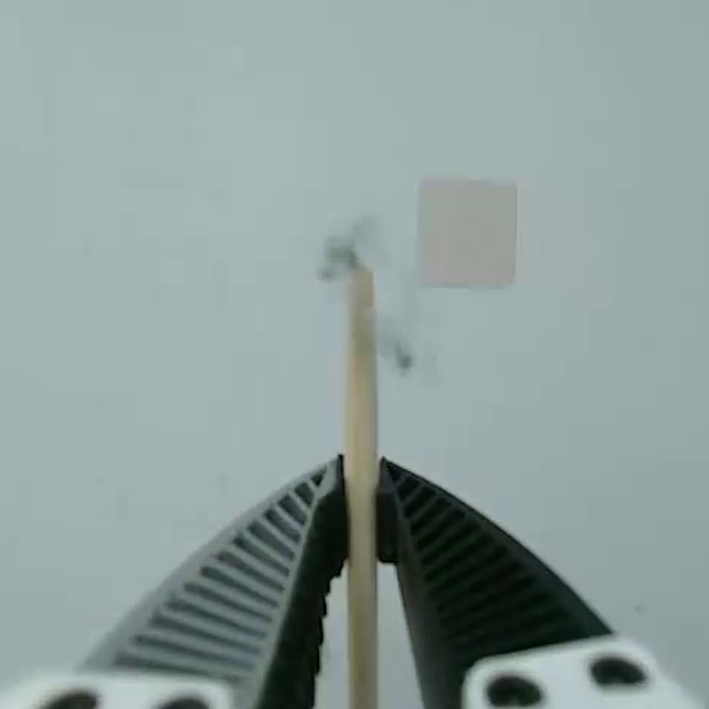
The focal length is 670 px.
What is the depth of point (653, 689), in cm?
7.0
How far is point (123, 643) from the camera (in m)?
0.078
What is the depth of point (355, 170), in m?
0.331
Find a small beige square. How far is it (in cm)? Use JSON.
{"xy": [466, 214], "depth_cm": 34.6}
